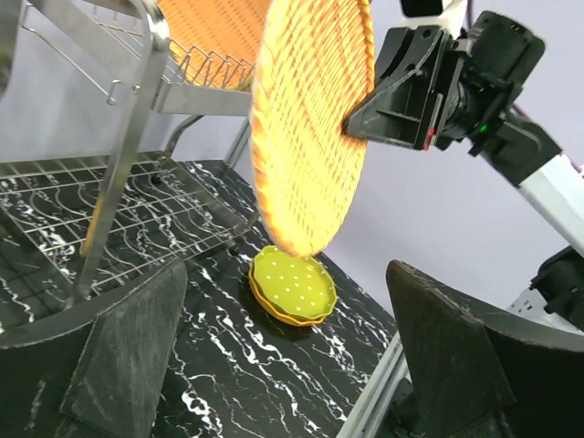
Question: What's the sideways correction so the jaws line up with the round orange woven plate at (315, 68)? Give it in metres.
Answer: Right by 0.014m.

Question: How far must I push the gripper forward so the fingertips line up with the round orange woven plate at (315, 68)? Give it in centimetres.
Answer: Approximately 12.8cm.

